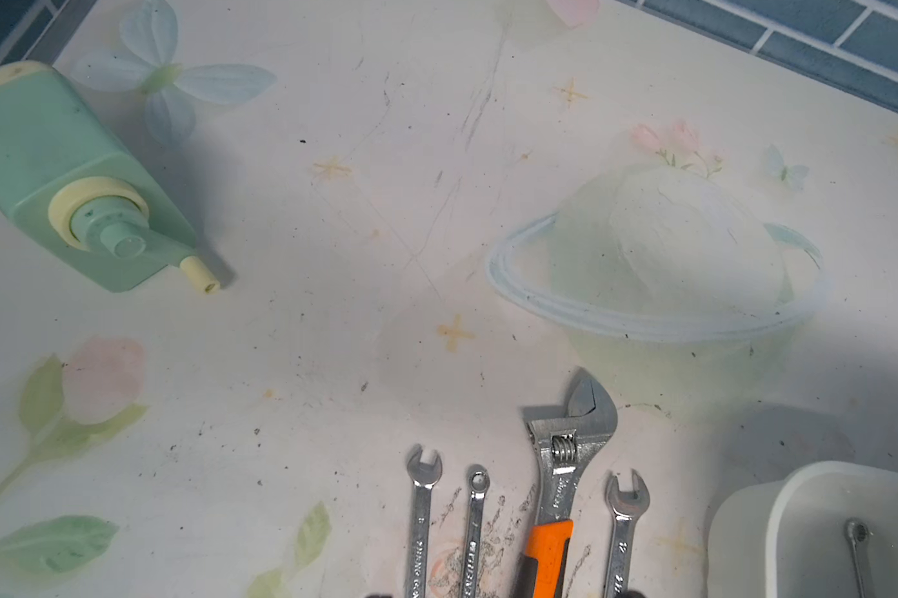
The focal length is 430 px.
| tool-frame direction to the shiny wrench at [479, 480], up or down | down |
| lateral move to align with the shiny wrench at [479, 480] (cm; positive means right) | -1.4 |
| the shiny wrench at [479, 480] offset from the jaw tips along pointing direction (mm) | 134 |
